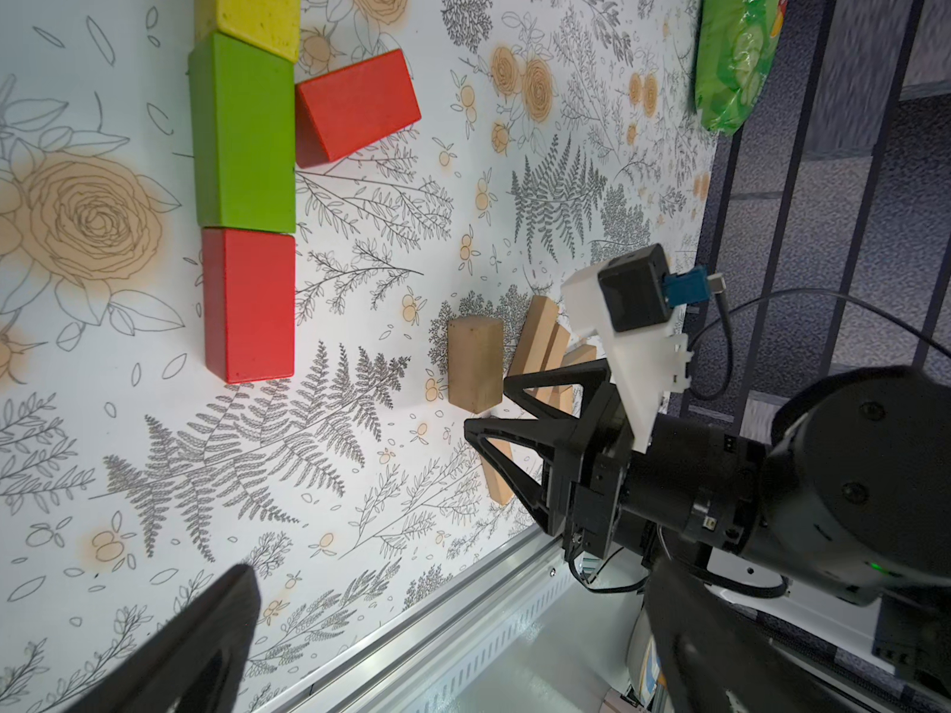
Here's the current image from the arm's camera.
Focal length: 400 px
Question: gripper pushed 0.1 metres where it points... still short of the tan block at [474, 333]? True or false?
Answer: true

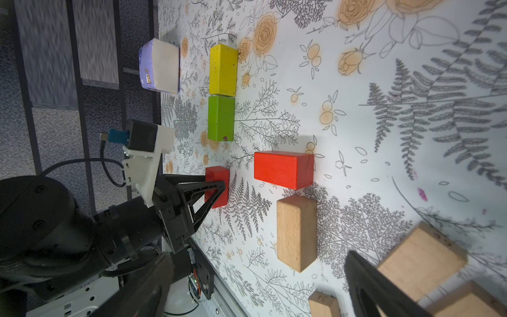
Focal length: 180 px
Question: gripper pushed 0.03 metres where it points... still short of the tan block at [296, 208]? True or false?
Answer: true

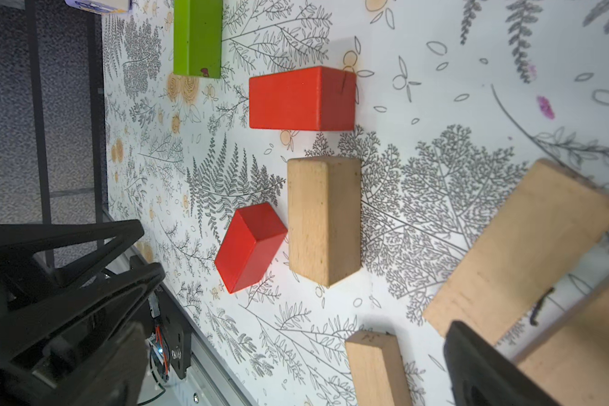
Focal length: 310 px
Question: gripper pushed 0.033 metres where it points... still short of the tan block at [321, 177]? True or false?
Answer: true

